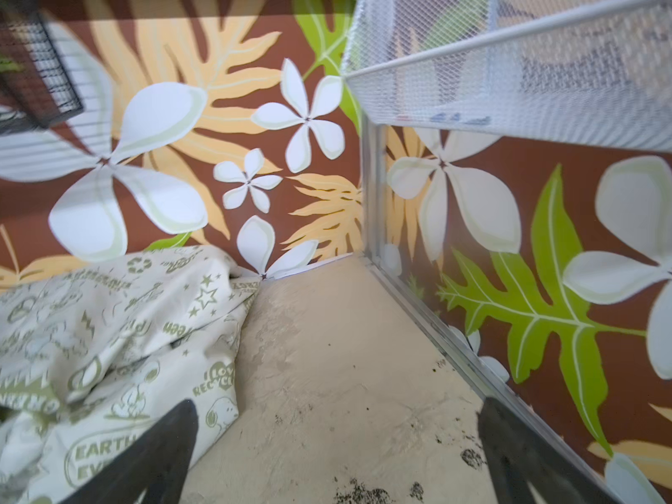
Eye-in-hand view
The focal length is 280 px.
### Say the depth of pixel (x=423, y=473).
around 9.8 in

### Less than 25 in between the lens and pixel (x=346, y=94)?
yes

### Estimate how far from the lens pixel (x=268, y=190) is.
around 18.1 in

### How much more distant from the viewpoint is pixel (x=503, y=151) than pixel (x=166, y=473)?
around 7.7 in

